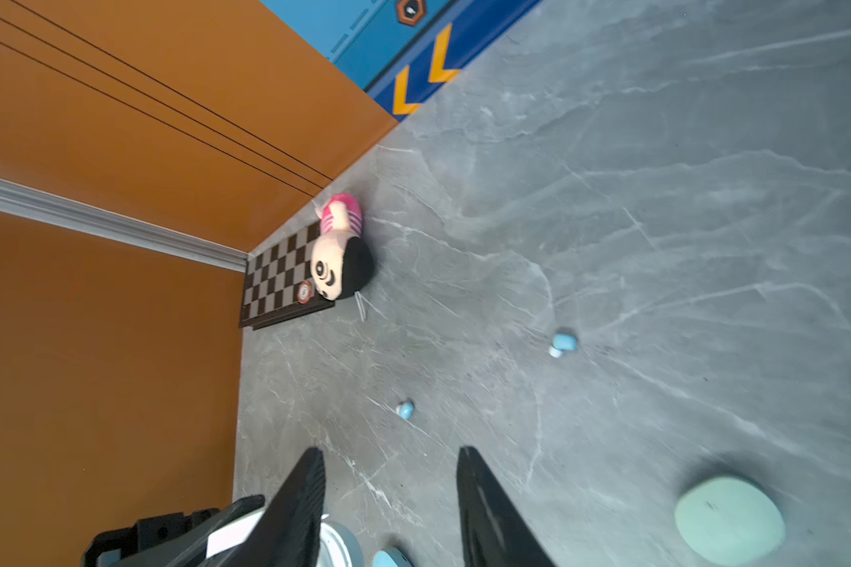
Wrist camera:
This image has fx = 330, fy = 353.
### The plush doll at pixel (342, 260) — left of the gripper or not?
yep

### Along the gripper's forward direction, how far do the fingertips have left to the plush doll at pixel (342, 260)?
384 millimeters

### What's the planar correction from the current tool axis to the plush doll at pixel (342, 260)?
64 millimeters to the left, 119 millimeters down

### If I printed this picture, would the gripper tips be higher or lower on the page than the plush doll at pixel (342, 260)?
lower

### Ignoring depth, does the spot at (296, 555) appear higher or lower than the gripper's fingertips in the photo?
lower

